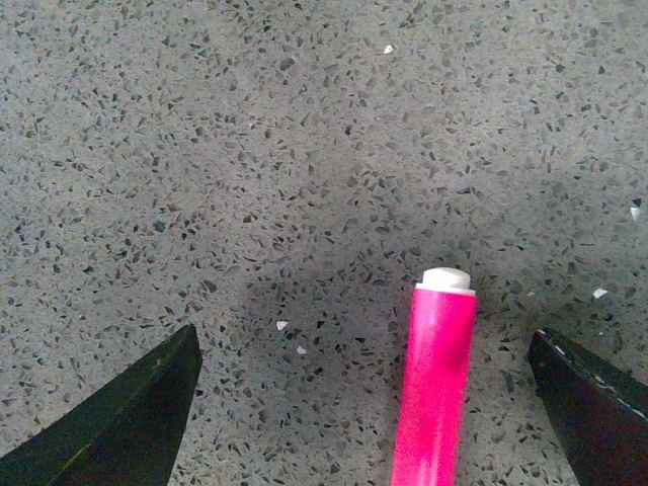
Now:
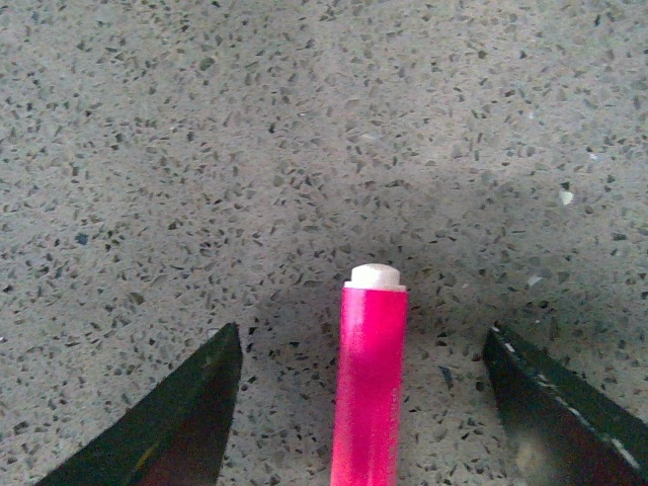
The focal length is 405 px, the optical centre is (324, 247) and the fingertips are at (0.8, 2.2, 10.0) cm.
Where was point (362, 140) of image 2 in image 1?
[437, 146]
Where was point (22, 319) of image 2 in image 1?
[101, 299]
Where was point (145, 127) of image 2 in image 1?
[224, 122]
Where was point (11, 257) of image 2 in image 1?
[92, 240]
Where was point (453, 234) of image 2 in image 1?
[521, 243]
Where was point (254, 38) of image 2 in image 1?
[334, 42]
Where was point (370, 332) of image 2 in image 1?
[441, 333]
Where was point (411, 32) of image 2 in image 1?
[490, 43]
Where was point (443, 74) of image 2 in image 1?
[520, 86]
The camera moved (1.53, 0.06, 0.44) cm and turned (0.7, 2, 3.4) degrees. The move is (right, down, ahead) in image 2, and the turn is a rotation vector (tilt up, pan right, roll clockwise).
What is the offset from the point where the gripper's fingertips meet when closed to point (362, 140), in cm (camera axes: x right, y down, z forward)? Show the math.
Same point in image 1: (437, 146)
Lens distortion: small
With the camera's turn undone = (437, 146) rotated by (-0.7, -2, -3.4) degrees = (416, 146)
Parallax in x = 416 − 362 = 54 px
Pixels from centre = 416 − 324 = 92 px
Depth = (focal length × move right − pixels from centre × move ahead) ÷ parallax = (405 × 1.53 − 92 × 0.44) ÷ 54 = (619.65 − 40.48) ÷ 54 = 579.17 ÷ 54 = 10.7 cm
Right of the camera = (x − centre x) × depth ÷ focal length = (362 − 324) × 10.7 ÷ 405 = 1.0 cm
Down from the camera = (y − centre y) × depth ÷ focal length = (140 − 247) × 10.7 ÷ 405 = -2.8 cm
Offset = (right, down, depth) − fingertips = (1.0, -2.8, 10.7) − (0.8, 2.2, 10.0) = (0.2, -5.0, 0.7) cm
If I closed now, would that point be between the fingertips? no
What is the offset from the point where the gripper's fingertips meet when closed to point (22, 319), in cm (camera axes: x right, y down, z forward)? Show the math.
Same point in image 1: (101, 299)
Lens distortion: small
With the camera's turn undone = (101, 299) rotated by (-0.7, -2, -3.4) degrees = (86, 319)
Parallax in x = 86 − 22 = 64 px
Pixels from centre = 86 − 324 = -238 px
Depth = (focal length × move right − pixels from centre × move ahead) ÷ parallax = (405 × 1.53 − (-238) × 0.44) ÷ 64 = (619.65 − (-104.72)) ÷ 64 = 724.37 ÷ 64 = 11.3 cm
Right of the camera = (x − centre x) × depth ÷ focal length = (22 − 324) × 11.3 ÷ 405 = -8.4 cm
Down from the camera = (y − centre y) × depth ÷ focal length = (319 − 247) × 11.3 ÷ 405 = 2.0 cm
Offset = (right, down, depth) − fingertips = (-8.4, 2.0, 11.3) − (0.8, 2.2, 10.0) = (-9.2, -0.2, 1.3) cm
If I closed now, would that point be between the fingertips? no
